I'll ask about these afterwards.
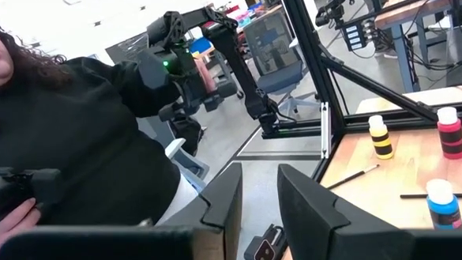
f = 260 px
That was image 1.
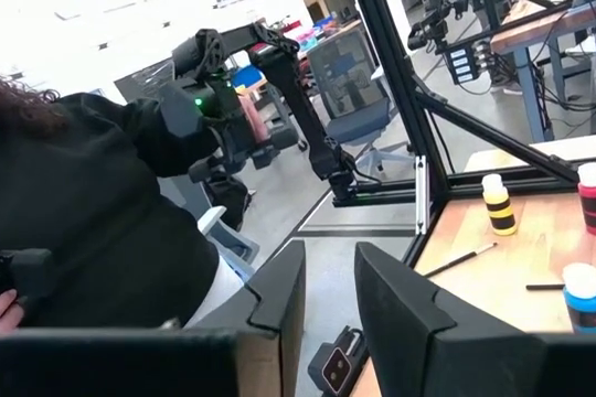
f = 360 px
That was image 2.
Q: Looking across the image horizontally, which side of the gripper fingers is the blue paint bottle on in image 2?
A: Right
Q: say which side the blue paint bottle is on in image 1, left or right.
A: Right
